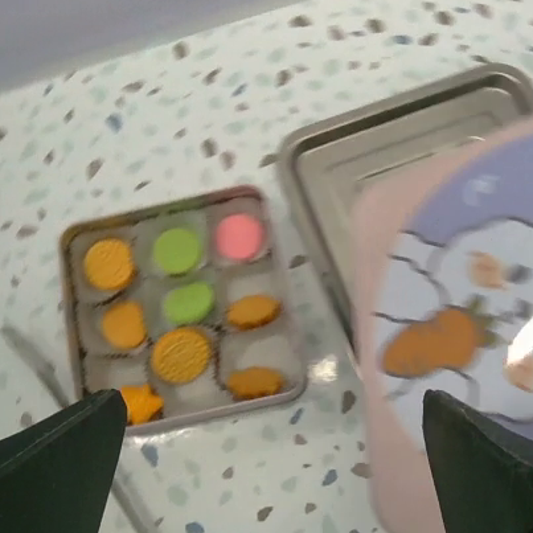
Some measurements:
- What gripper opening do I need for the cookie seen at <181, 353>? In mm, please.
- 52 millimeters
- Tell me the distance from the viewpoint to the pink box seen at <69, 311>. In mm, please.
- 429 millimeters
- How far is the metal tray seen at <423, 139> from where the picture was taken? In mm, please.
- 496 millimeters
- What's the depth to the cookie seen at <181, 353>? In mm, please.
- 427 millimeters
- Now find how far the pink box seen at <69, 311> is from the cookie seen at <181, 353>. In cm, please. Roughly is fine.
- 10 centimeters
